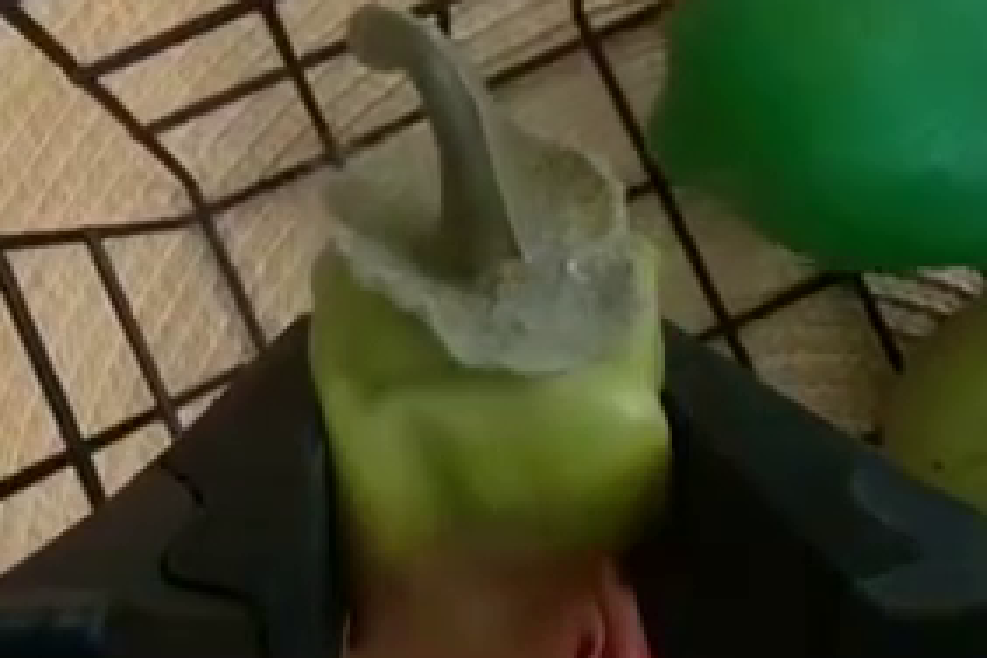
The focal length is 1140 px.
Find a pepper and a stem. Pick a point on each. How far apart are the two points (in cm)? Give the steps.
Pepper: pixel (484, 316), depth ≈ 8.2 cm
Stem: pixel (400, 43), depth ≈ 9.5 cm
Gap in the image plane ≈ 2.2 cm
Depth gap = 9.5 - 8.2 = 1.3 cm
Distance = √(gap in the image plane² + depth gap²) = √(2.2² + 1.3²) = 2.6 cm
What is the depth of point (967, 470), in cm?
15.9
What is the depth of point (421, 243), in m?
0.09
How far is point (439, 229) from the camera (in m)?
0.09
